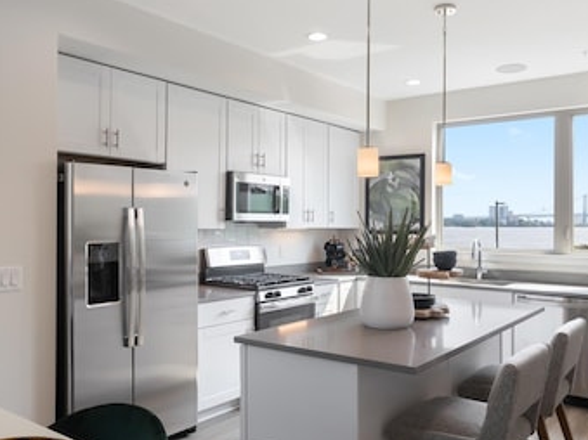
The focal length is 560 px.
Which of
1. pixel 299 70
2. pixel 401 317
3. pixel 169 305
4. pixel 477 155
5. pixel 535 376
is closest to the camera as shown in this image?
pixel 535 376

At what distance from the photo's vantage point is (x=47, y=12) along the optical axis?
2.92 meters

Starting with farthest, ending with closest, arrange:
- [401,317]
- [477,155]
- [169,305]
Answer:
[477,155], [169,305], [401,317]

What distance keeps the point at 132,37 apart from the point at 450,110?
3.31m

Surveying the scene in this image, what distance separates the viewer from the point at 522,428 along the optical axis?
213 centimetres

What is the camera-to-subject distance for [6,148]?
2.75 metres

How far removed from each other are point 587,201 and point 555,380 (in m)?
2.88

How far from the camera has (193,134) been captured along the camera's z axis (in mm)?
4022

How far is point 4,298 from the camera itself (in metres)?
2.74

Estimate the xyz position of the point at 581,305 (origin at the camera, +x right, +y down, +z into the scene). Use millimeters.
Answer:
(2159, 643, 4175)

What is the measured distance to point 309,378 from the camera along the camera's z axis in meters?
2.21

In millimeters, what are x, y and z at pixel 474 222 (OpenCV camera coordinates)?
(1778, 25, 5489)

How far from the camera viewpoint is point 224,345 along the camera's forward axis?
3.94 metres

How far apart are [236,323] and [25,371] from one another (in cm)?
152

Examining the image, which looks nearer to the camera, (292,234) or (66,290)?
(66,290)

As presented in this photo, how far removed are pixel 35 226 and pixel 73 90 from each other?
874mm

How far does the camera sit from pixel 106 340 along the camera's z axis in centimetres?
315

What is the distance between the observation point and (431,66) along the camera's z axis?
4.55m

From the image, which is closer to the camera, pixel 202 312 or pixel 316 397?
pixel 316 397

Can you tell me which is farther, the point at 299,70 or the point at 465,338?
the point at 299,70

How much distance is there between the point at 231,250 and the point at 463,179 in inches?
97.0

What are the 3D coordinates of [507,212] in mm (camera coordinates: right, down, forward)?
(2017, -74, 5266)

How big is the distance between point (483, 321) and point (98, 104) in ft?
8.27
